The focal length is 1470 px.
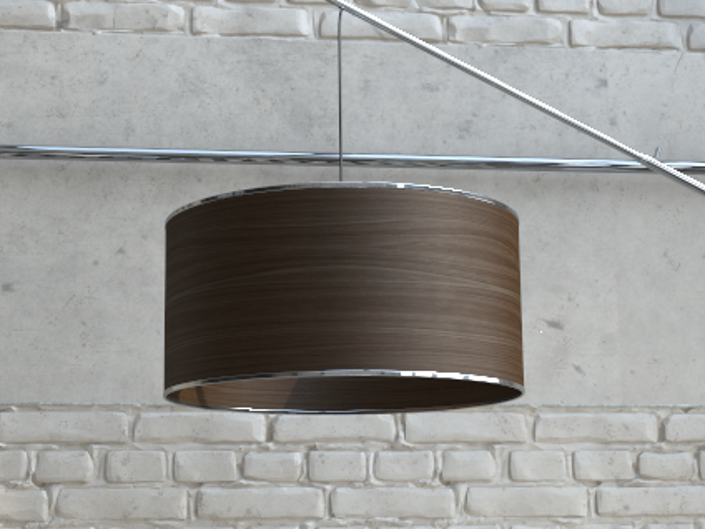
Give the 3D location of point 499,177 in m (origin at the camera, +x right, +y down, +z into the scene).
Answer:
(0.31, -0.19, 3.14)

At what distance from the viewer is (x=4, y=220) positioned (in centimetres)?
297

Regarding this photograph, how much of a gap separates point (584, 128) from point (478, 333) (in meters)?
0.59

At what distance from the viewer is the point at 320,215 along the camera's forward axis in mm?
2049

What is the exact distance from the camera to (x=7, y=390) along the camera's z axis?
9.55 ft

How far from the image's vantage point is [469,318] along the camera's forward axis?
209 centimetres

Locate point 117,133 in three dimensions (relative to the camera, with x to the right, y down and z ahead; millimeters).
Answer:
(-487, -270, 3043)

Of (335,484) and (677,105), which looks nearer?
(335,484)

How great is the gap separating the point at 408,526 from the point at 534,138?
2.85ft

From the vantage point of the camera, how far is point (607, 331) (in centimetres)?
311

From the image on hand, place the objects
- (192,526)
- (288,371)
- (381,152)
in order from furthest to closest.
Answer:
(381,152), (192,526), (288,371)

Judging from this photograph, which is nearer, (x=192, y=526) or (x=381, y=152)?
(x=192, y=526)

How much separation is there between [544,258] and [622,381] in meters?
0.31

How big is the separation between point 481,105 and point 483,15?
207mm

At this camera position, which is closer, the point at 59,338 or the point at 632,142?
the point at 59,338

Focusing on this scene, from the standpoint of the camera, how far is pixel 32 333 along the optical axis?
2937 mm

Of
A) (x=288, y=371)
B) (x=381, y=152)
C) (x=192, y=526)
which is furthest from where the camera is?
(x=381, y=152)

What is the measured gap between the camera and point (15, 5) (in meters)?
3.07

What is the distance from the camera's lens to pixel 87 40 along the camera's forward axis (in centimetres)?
307

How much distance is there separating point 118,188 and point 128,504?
644mm

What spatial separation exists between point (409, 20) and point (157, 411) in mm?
997

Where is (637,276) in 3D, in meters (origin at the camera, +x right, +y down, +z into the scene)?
(0.61, 0.03, 3.14)

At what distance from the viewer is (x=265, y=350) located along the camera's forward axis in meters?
2.03
